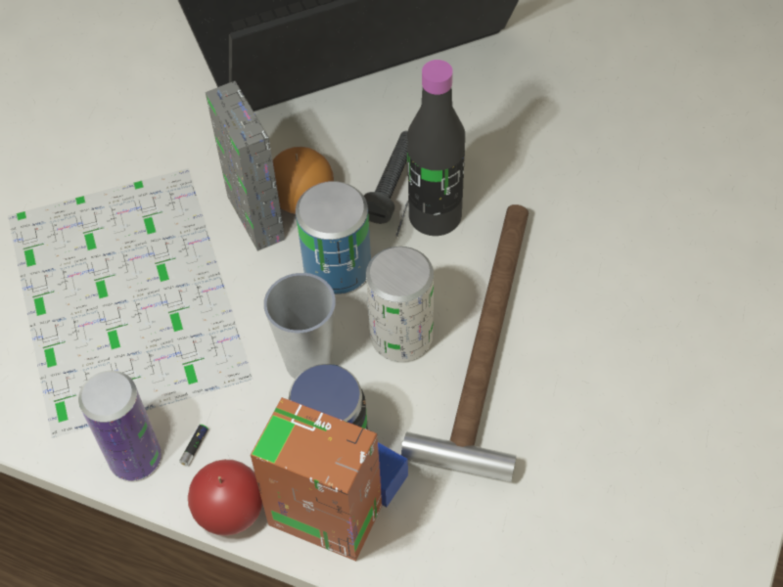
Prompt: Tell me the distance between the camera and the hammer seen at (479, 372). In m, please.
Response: 1.25 meters

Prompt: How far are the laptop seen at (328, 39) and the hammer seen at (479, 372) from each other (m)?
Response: 0.40 meters

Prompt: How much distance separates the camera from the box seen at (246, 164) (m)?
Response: 1.24 meters

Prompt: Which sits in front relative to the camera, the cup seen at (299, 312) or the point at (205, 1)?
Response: The cup seen at (299, 312)

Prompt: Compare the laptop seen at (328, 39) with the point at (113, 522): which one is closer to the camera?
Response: The laptop seen at (328, 39)

